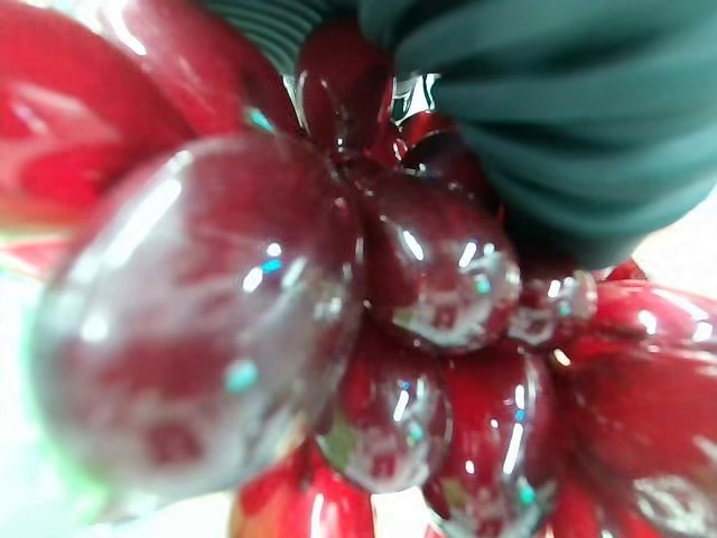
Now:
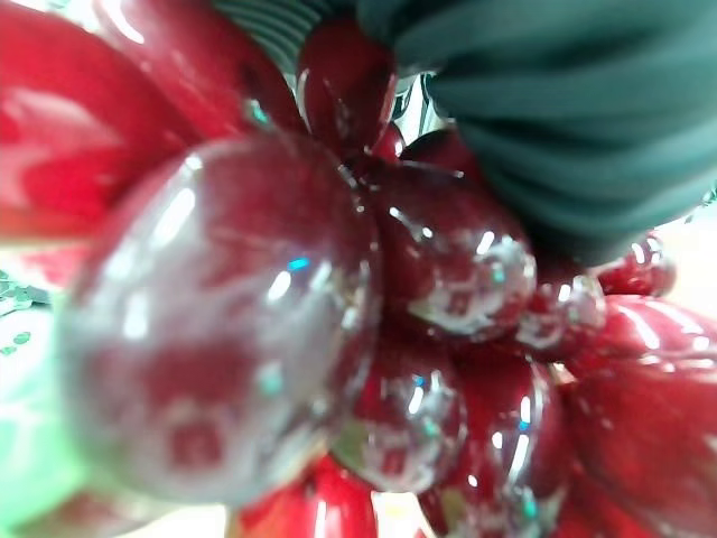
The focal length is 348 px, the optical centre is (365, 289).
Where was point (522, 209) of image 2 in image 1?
on the gripper
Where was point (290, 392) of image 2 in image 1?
moved
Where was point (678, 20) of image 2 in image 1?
on the gripper
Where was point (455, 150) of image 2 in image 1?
on the gripper
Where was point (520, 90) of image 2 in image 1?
on the gripper
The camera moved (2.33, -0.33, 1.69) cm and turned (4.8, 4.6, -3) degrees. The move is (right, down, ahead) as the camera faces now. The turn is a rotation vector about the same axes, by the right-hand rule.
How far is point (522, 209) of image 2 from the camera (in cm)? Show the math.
In image 1: it moves with the camera, so can't triangulate
Depth ≈ 6.2 cm
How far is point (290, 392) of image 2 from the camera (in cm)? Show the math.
In image 1: it moved, so can't triangulate
Depth ≈ 4.8 cm
